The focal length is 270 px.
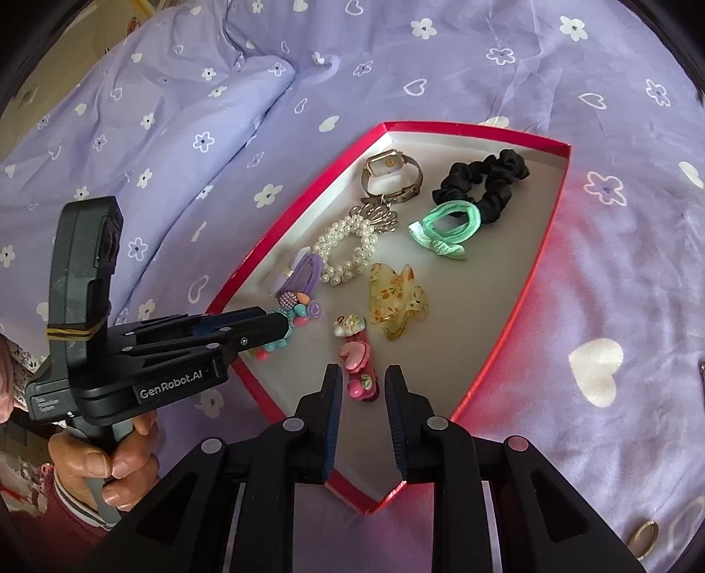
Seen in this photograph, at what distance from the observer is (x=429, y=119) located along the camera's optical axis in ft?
0.875

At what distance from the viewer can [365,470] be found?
0.424ft

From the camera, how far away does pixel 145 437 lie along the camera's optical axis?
4.63 inches

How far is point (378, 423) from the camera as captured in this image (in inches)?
5.59

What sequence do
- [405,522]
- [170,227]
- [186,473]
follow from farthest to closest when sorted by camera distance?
1. [170,227]
2. [405,522]
3. [186,473]

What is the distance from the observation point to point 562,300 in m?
0.126

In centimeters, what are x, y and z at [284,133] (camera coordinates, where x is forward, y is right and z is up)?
(40.9, -13.2, 30.6)

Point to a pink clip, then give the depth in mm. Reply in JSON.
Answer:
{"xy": [359, 364], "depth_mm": 151}

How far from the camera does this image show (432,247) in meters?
0.179

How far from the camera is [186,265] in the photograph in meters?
0.336

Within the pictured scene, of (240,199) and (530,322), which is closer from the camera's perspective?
(530,322)

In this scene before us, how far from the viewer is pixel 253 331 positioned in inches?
6.23

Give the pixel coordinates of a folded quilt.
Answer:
(132,132)

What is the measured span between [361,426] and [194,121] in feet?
1.981

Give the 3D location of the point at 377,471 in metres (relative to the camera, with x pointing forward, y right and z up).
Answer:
(0.126, 0.011, -0.090)

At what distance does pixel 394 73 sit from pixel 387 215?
30.8cm

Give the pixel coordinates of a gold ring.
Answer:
(643, 536)

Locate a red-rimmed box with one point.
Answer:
[516, 303]

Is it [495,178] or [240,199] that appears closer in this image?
[495,178]

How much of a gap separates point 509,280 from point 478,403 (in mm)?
76

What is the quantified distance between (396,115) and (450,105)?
73 mm
